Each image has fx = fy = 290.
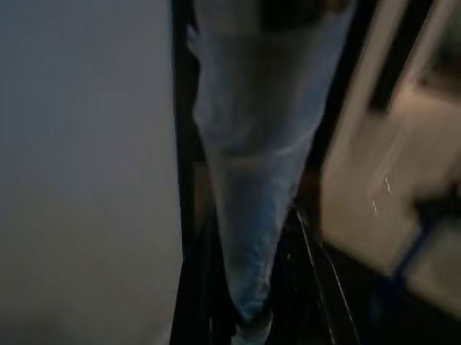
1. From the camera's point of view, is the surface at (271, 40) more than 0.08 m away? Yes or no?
no
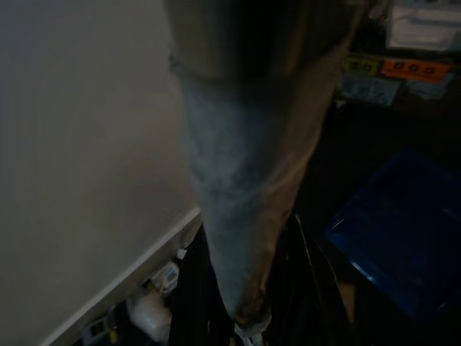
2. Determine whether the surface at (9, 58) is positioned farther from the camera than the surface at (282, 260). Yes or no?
yes
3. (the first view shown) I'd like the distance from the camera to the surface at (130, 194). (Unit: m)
0.365 m
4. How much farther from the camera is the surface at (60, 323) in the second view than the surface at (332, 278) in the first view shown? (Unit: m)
0.531 m
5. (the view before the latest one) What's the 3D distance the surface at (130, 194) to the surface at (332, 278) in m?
0.332 m
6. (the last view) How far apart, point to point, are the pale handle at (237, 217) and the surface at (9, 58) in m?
0.298 m
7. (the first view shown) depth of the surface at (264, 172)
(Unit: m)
0.062 m
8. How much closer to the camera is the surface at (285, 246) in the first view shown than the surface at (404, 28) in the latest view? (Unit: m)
0.507 m
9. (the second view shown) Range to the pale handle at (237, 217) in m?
0.062 m
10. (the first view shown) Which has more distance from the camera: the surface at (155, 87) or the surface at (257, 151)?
the surface at (155, 87)
